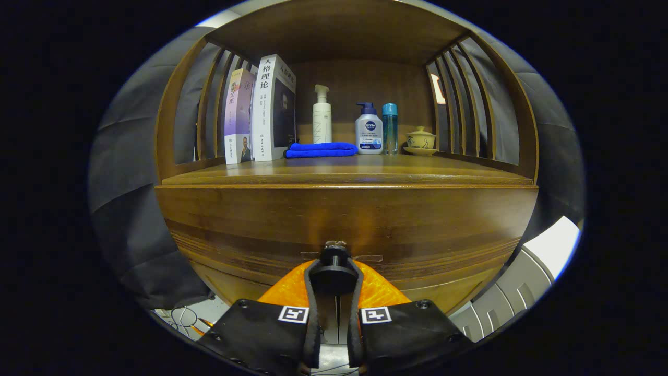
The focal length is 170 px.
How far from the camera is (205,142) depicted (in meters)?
0.242

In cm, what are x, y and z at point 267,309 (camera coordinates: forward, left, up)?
(6.4, 3.7, -6.8)

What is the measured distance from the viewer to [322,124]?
1.133 feet

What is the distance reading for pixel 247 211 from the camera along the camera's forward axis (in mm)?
149

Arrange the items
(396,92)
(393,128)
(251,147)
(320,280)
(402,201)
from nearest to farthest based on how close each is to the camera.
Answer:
1. (320,280)
2. (402,201)
3. (251,147)
4. (393,128)
5. (396,92)

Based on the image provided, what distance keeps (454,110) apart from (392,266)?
0.423 m

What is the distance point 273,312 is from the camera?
2.47 inches

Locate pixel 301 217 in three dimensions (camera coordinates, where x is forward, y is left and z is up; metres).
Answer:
(0.148, 0.033, -0.023)

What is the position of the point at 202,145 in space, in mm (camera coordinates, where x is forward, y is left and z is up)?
(235, 259, 108)

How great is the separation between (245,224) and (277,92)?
0.942ft

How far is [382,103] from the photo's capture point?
41.3 centimetres

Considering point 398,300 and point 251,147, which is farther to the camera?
point 251,147

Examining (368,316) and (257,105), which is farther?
(257,105)

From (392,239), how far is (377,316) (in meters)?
0.096

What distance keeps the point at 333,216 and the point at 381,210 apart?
0.136 feet

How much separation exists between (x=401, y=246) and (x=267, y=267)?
14.7 cm

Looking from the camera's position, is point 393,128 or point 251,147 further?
point 393,128

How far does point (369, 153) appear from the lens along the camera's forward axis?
1.184ft

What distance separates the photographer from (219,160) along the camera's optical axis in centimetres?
29.2

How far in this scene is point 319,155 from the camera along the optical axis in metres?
0.304

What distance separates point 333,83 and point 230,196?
458 millimetres

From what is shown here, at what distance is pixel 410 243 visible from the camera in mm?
150

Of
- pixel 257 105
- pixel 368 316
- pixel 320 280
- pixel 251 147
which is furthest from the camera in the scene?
pixel 251 147
